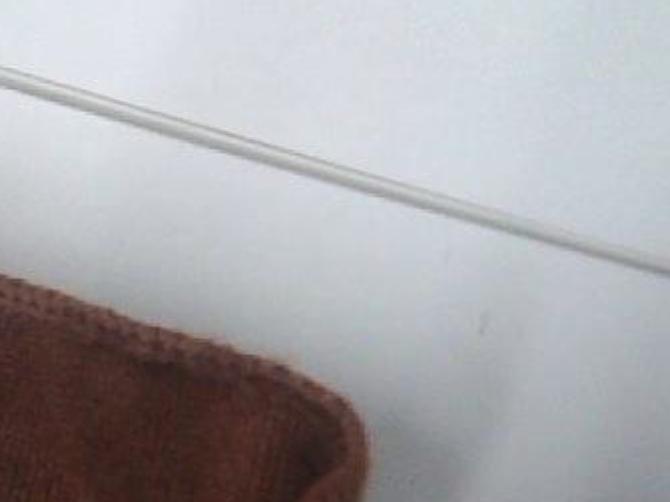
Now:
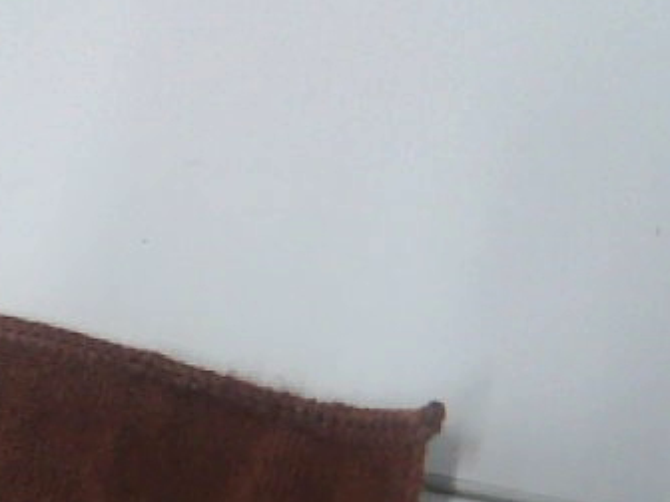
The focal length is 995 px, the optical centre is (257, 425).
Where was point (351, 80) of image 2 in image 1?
out of view
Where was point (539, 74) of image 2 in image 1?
out of view
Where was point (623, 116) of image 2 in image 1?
out of view
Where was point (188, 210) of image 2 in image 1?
out of view
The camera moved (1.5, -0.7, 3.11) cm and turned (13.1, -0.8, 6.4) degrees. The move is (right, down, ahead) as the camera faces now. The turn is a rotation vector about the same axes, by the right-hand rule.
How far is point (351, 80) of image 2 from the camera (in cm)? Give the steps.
Match in image 1: out of view, so can't triangulate
Depth: about 18.0 cm
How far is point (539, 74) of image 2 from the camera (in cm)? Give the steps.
Match in image 1: out of view, so can't triangulate
Depth: about 17.6 cm
